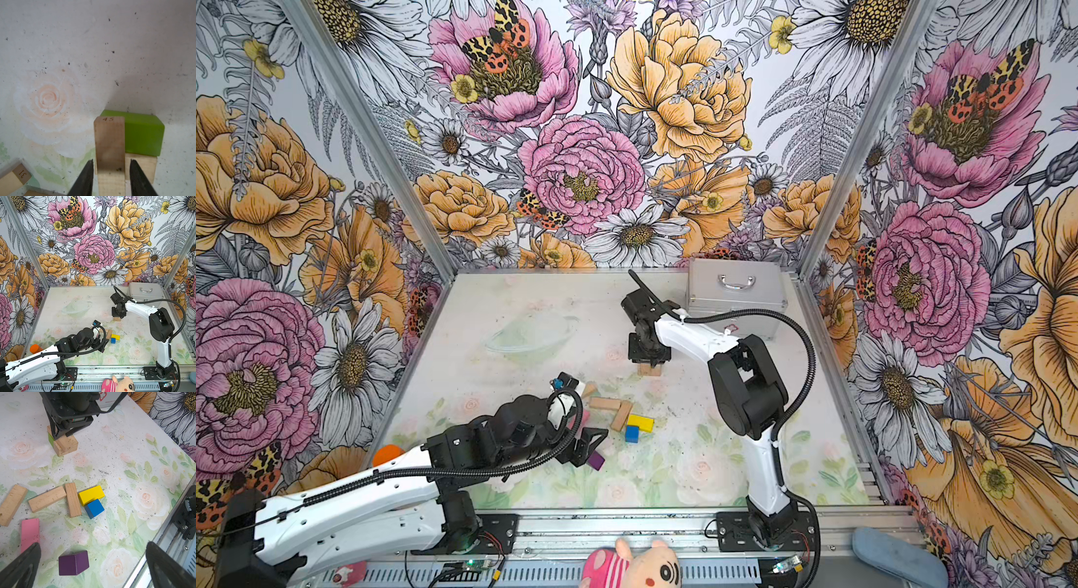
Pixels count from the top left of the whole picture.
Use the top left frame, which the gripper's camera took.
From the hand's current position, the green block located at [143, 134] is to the right.
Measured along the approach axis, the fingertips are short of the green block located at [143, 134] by 0.016 meters.
